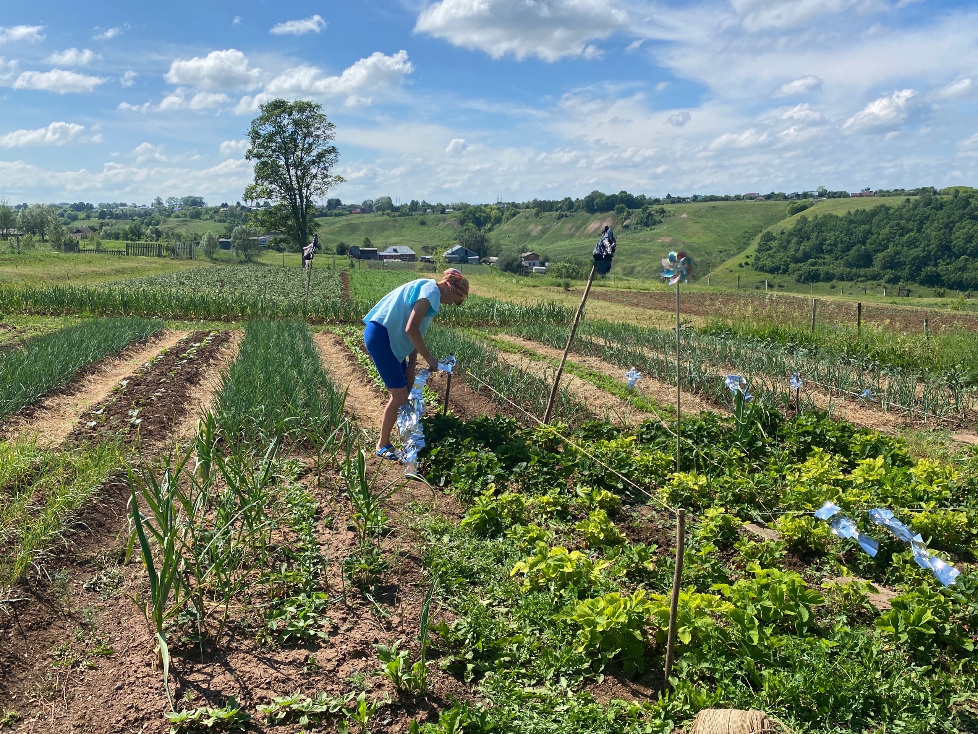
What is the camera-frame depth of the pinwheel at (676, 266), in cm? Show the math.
Edges: (670, 251), (670, 285)
True size across the view ≈ 25.1 cm
Apparent size = 285 − 251 = 34 px
Focal length ≈ 620 px
Distance from the camera = focal length × true size / apparent size = 620 × 25.1 / 34 = 457.7 cm
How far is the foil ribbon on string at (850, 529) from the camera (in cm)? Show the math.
Edges: (821, 507), (875, 555)
True size across the view ≈ 32.6 cm
Apparent size = √((875 − 821)² + (555 − 507)²) = 72 px
Distance from the camera = focal length × true size / apparent size = 620 × 32.6 / 72 = 280.7 cm
